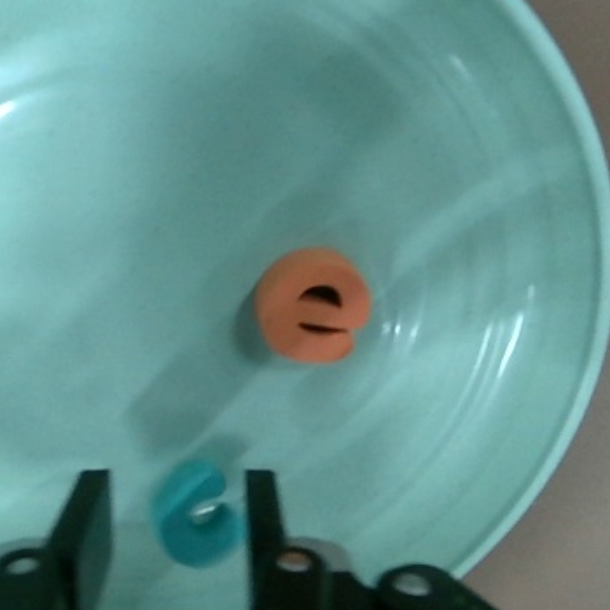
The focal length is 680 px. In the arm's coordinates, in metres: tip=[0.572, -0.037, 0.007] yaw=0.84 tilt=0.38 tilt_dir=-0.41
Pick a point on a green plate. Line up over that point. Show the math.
Green plate: pixel (6, 103)
Where the gripper would land: (175, 501)
Error right in the image ≈ -0.026 m
Error up in the image ≈ 0.098 m
Image right, in the arm's axes = (cos(yaw), sin(yaw)) = (cos(0.84), sin(0.84)) = (0.667, 0.745)
Image up, in the arm's axes = (-sin(yaw), cos(yaw)) = (-0.745, 0.667)
Move = error right * image right + error up * image up = -0.026 * (0.667, 0.745) + 0.098 * (-0.745, 0.667) = (-0.090, 0.046) m
Target = tip + move = (0.572, -0.037) + (-0.090, 0.046) = (0.482, 0.009) m
Length of the move = sqrt((-0.090)^2 + 0.046^2) = 0.101 m
Lined up already (within 0.02 m)? 0.101 >= 0.02, so no
